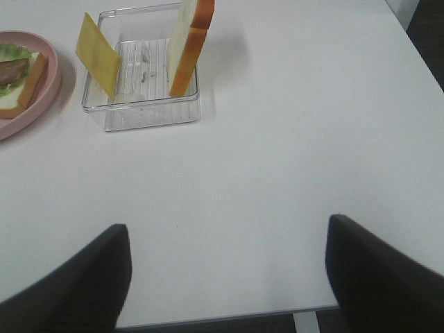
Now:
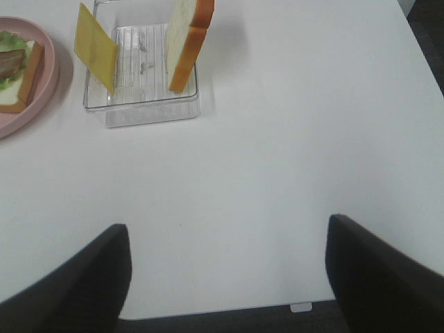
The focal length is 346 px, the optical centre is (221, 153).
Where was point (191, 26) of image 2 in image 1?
[192, 26]
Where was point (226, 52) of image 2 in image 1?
[227, 62]
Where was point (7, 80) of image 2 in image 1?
[9, 86]
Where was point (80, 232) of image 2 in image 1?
[71, 235]
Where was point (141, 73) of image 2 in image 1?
[143, 82]
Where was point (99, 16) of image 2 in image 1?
[103, 29]
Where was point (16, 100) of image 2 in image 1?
[16, 105]
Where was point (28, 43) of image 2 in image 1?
[32, 54]
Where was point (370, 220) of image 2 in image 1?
[380, 221]
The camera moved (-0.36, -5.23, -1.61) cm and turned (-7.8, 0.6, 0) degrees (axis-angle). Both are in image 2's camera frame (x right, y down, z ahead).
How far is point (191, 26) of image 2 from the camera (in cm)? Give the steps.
In image 1: (192, 26)
Lens distortion: small
With the camera's turn undone = (192, 26) rotated by (7.8, -0.6, 0) degrees = (186, -31)
Disparity in y = -31 - 26 = -57 px
Pixels from centre = -31 - 153 = -184 px
Depth = (focal length * move down - pixels from centre * move ahead) / disparity = (346 * (-5.23) - (-184) * (-1.61)) / (-57) = (-1809.58 - 296.24) / (-57) = -2105.82 / (-57) = 36.9 cm
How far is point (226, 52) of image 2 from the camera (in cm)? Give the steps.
In image 1: (227, 62)
Lens distortion: small
With the camera's turn undone = (227, 62) rotated by (7.8, -0.6, 0) degrees = (224, 9)
Disparity in y = 9 - 52 = -43 px
Pixels from centre = 9 - 153 = -144 px
Depth = (focal length * move down - pixels from centre * move ahead) / disparity = (346 * (-5.23) - (-144) * (-1.61)) / (-43) = (-1809.58 - 231.84) / (-43) = -2041.42 / (-43) = 47.5 cm
